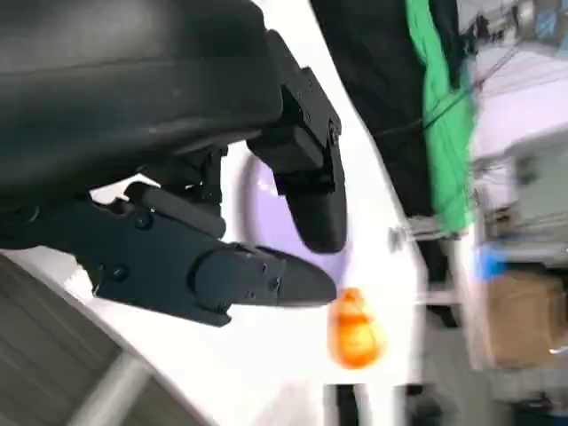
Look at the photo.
Operator: depth from camera for the purple plate at [259, 202]
Robot: It's about 35.9 centimetres away.
Operator: Not the pixel distance, the real one: how far is the spot at pixel [332, 333] from the spot at pixel [546, 216]?
Robot: My estimate is 107.9 centimetres.
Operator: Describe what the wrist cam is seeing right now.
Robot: A black gripper reaches in from the left over a white tabletop, with a round purple item partly hidden behind its fingers and a blurry orange object nearby. Past the table there's black and green fabric and a cluttered, out-of-focus room with a brown box.
Operator: Kindly provide the distance between the purple plate at [259, 202] and the spot at pixel [551, 337].
Robot: roughly 122.3 centimetres
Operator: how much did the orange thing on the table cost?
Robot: Can't tell its price from the photo.
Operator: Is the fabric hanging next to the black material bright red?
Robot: No, it's green.
